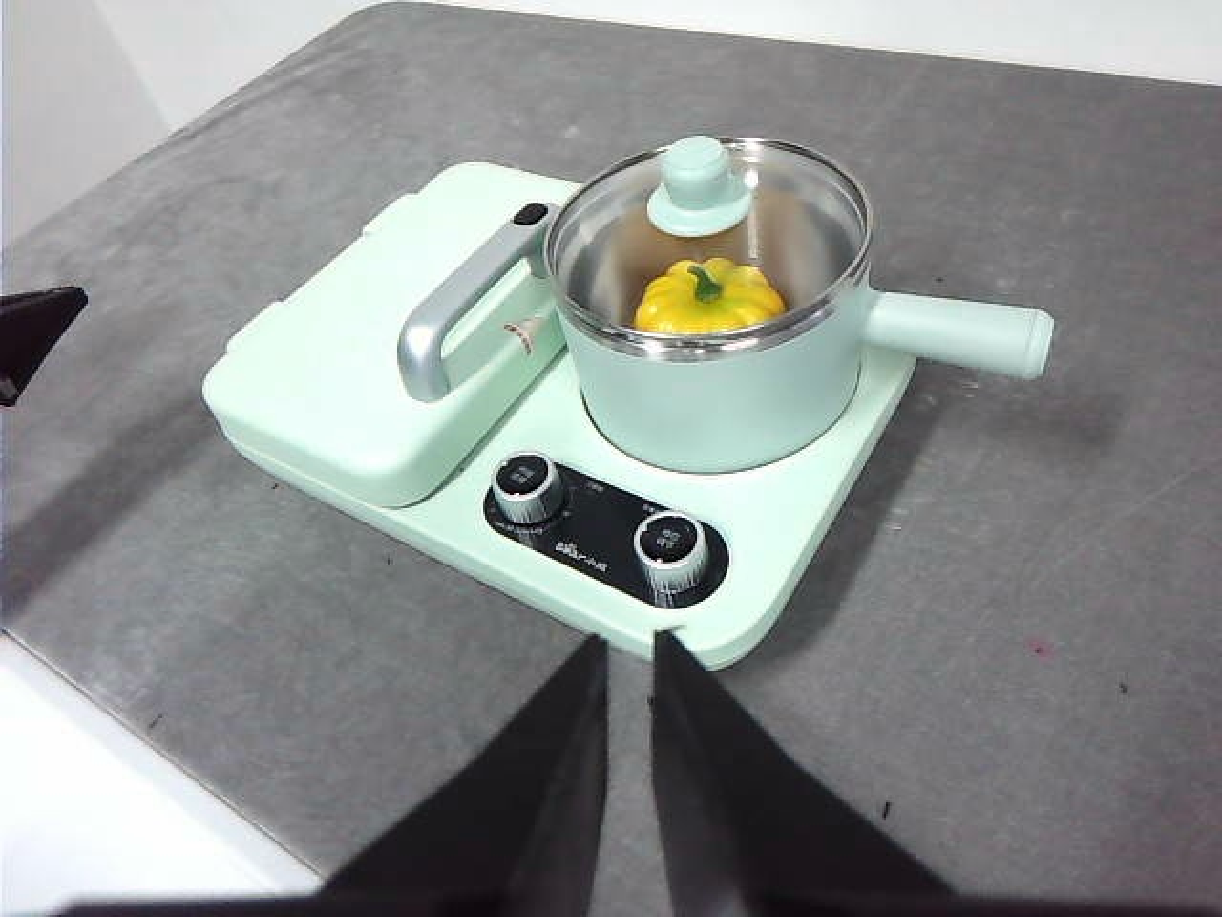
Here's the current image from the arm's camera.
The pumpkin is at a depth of 44.2 cm.
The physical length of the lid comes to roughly 15.3 cm.
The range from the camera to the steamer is 39.2 cm.
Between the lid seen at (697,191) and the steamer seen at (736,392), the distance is 9.2 cm.
